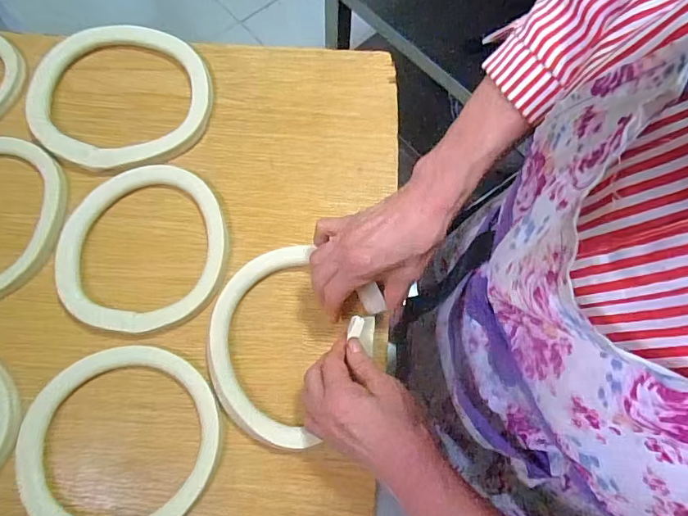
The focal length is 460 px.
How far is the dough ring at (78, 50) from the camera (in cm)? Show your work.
Edge pixels: (25, 99), (213, 99)
Real size ≈ 20.9 cm
Size in the image = 213 - 25 = 188 px
Depth = focal length · real size / size in the image = 460 · 20.9 / 188 = 51.1 cm
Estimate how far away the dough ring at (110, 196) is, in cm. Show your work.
Edge pixels: (55, 251), (226, 251)
Real size ≈ 17.2 cm
Size in the image = 226 - 55 = 171 px
Depth = focal length · real size / size in the image = 460 · 17.2 / 171 = 46.3 cm
